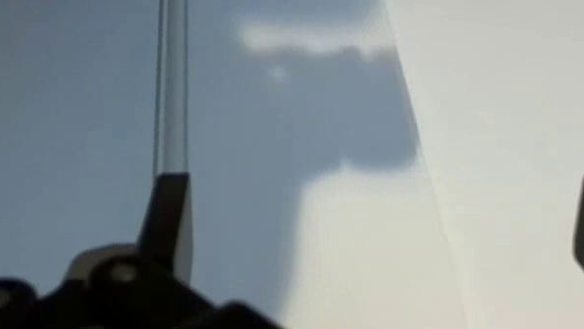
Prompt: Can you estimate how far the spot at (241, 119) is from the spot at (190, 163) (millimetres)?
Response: Around 34 mm

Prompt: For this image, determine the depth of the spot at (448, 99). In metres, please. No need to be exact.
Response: Around 0.37 m

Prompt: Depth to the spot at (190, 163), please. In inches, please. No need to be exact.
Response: Around 12 in

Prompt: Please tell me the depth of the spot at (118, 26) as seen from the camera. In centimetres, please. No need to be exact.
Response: Around 34 cm

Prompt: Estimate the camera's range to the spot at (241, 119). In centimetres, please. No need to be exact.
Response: Around 33 cm

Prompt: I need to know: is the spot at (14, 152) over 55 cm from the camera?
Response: No

